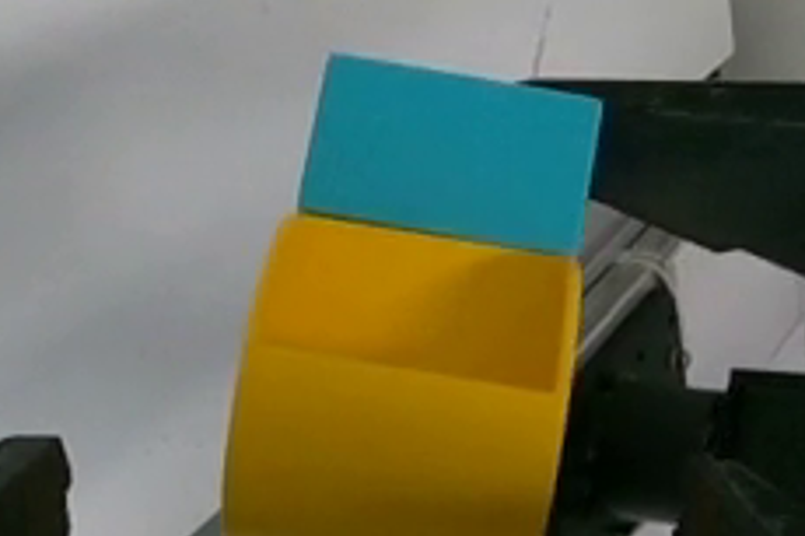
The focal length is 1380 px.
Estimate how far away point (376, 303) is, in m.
0.143
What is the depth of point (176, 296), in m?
0.404
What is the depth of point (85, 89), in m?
0.369
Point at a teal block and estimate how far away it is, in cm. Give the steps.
Location: (428, 152)
Endpoints: (314, 132), (590, 179)
Apparent span = √((590 - 314)² + (179 - 132)²) = 280 px
Actual span ≈ 3.1 cm
Depth = focal length × actual span / apparent span = 1380 × 3.1 / 280 = 15.3 cm
